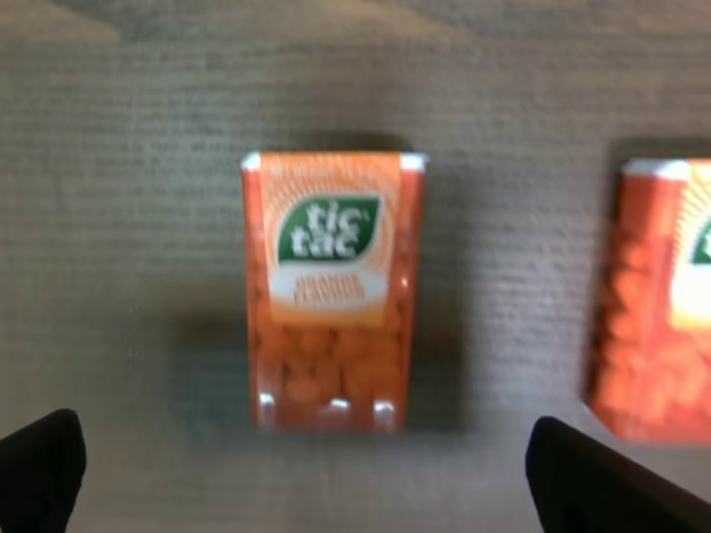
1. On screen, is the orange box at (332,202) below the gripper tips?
no
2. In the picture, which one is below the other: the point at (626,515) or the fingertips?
the point at (626,515)
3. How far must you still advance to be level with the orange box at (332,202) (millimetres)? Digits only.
25
